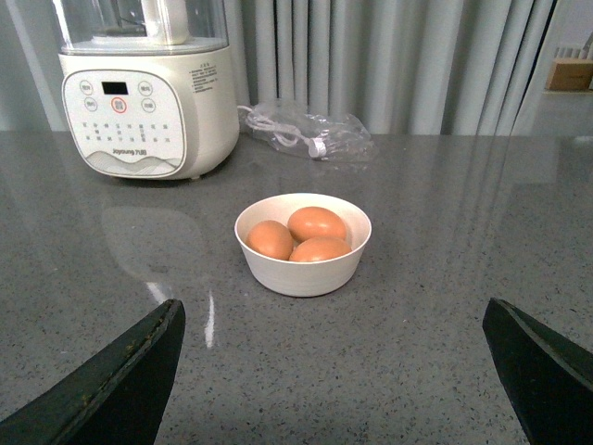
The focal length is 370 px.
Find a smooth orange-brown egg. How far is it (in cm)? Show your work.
Pixel: (320, 247)
Opposite edges: (291, 254), (346, 243)
Span in pixels = √((346 − 291)² + (254 − 243)²) = 56 px
Actual span ≈ 4.7 cm
Distance = focal length × actual span ÷ span in pixels = 370 × 4.7 ÷ 56 = 31.1 cm
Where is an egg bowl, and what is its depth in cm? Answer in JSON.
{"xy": [291, 278], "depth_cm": 28.4}
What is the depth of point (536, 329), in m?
0.08
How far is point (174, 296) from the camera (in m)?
0.31
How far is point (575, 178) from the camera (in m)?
0.53
